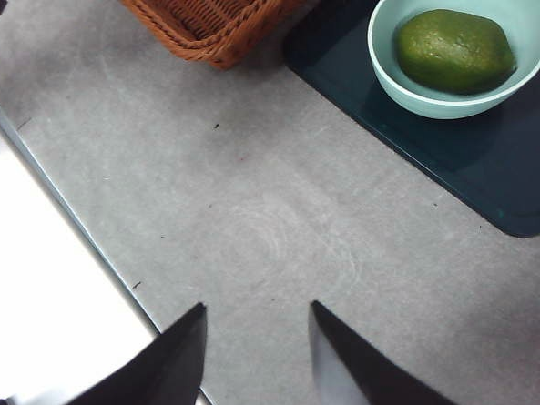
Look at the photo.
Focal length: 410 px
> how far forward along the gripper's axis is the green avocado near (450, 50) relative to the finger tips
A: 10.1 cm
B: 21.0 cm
B
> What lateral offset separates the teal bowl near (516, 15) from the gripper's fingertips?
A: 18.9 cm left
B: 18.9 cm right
B
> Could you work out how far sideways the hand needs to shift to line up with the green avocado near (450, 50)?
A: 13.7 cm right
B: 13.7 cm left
A
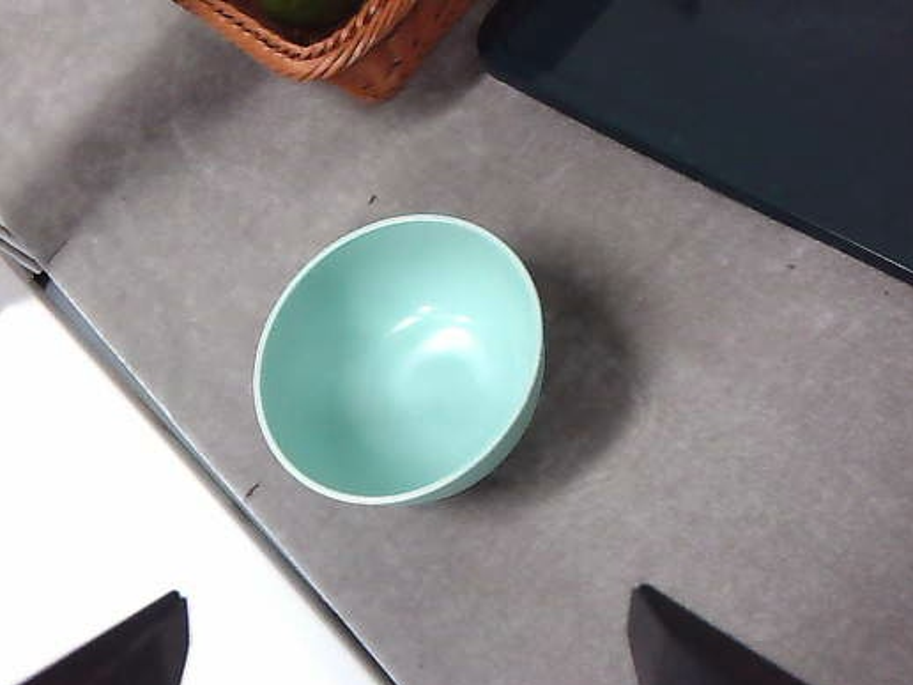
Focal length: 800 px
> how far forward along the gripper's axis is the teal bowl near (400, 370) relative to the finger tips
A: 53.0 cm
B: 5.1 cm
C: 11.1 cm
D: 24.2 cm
D
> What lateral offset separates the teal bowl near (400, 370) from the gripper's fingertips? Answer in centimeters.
0.4 cm left.
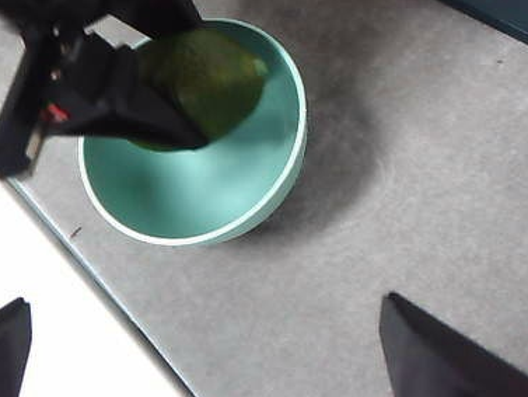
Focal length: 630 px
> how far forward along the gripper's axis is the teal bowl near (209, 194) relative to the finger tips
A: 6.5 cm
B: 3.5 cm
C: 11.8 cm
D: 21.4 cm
D
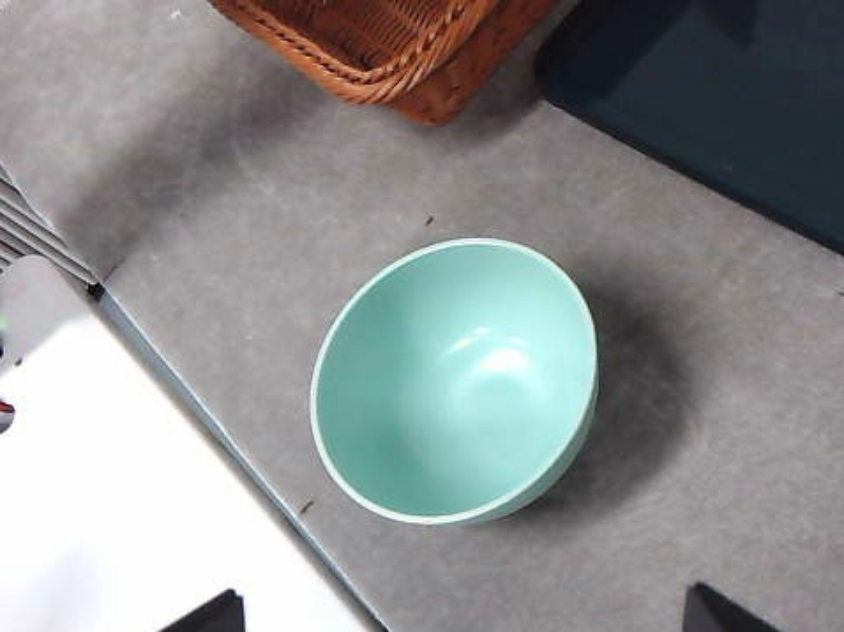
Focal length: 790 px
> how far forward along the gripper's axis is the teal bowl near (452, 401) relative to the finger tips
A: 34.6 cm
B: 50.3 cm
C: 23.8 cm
C
